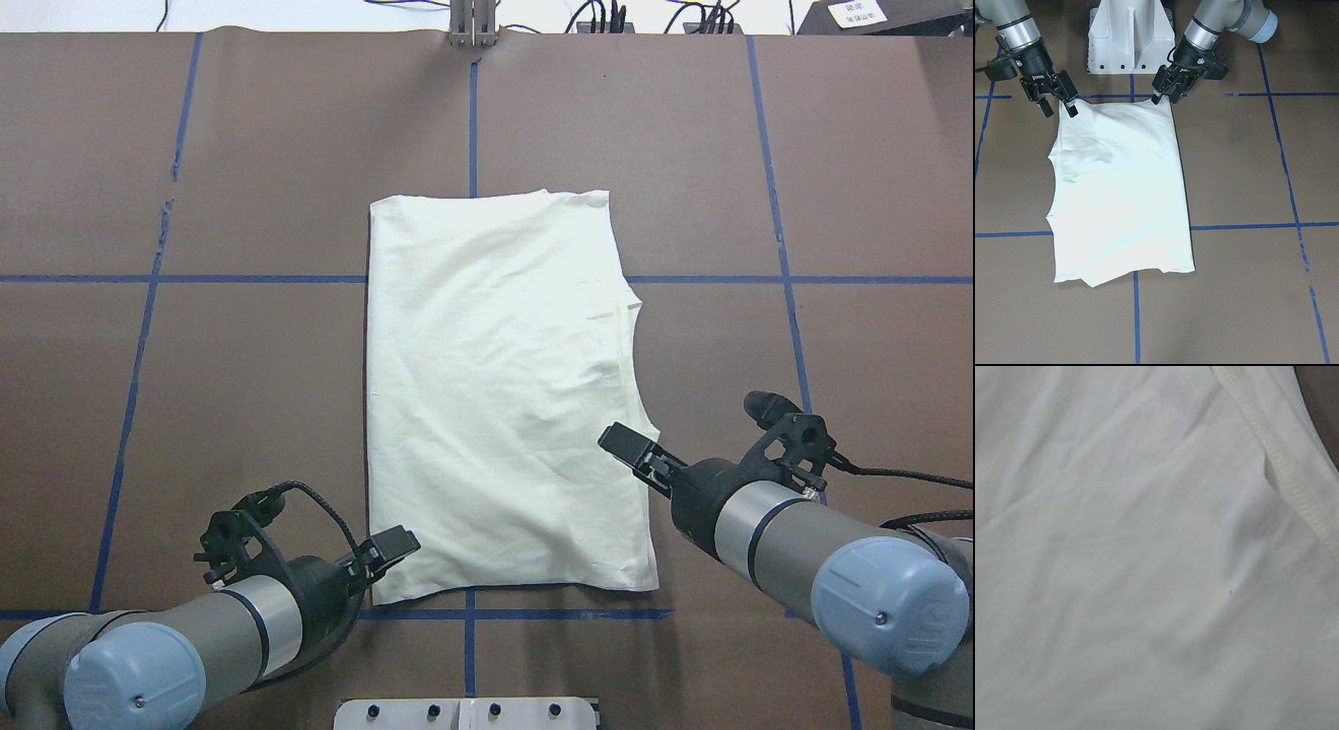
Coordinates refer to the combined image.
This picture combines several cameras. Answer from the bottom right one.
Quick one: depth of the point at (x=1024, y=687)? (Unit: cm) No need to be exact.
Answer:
About 36 cm.
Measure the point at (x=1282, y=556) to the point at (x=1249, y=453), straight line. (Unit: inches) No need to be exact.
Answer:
approx 2 in
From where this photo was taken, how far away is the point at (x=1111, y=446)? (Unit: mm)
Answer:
That's 355 mm.
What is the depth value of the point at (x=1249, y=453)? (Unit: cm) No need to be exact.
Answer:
Estimated at 29 cm.
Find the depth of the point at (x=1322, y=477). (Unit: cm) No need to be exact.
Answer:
Around 27 cm.
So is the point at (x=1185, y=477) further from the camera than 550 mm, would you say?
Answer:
no
